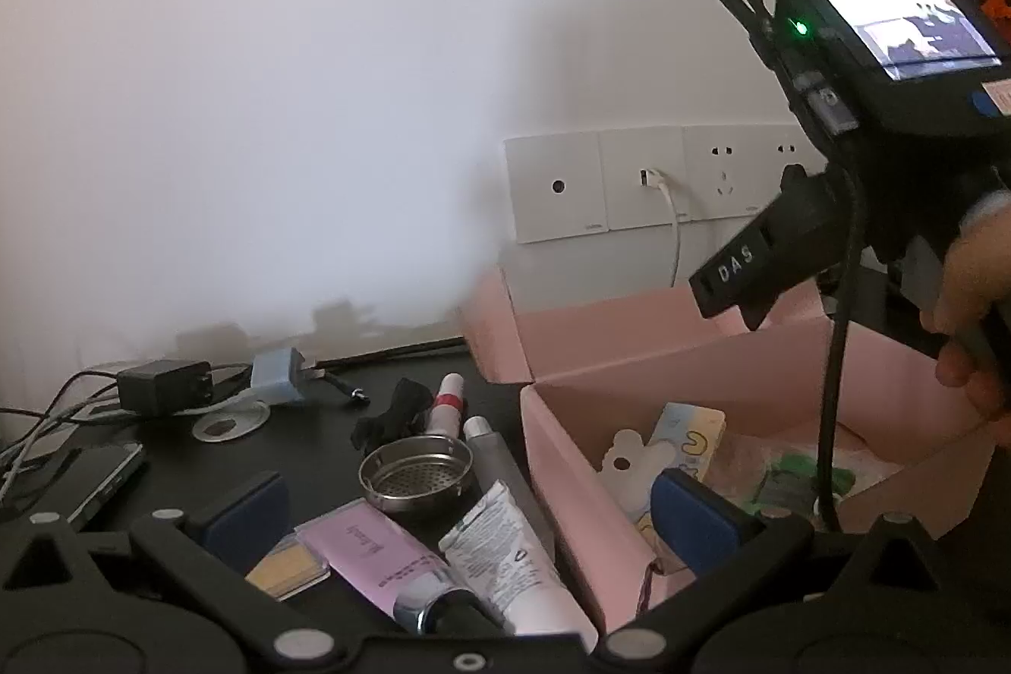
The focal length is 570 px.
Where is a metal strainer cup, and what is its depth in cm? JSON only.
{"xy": [412, 474], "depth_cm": 27.1}
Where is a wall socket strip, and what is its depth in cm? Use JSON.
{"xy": [572, 184], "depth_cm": 46.4}
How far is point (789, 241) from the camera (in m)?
0.18
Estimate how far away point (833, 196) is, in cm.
16.6
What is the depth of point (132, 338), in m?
0.44
